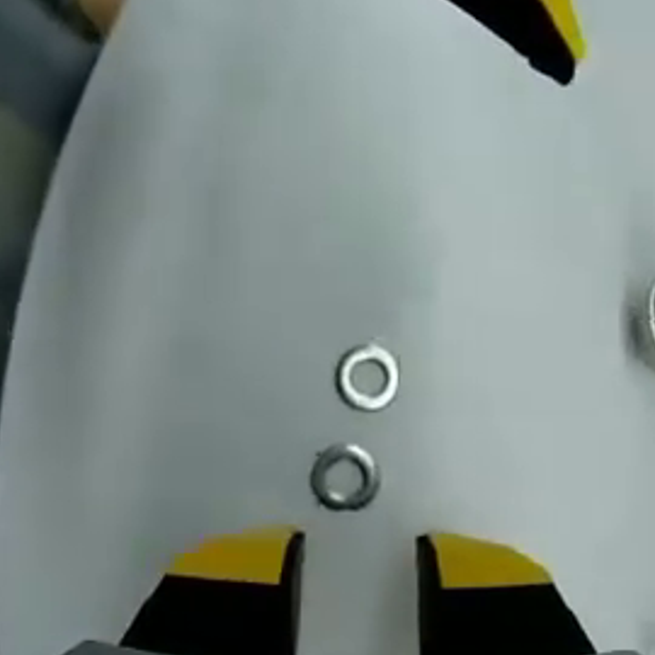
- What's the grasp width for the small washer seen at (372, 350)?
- Somewhere near 1.8 cm.
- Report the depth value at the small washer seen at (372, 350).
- Around 15.2 cm.
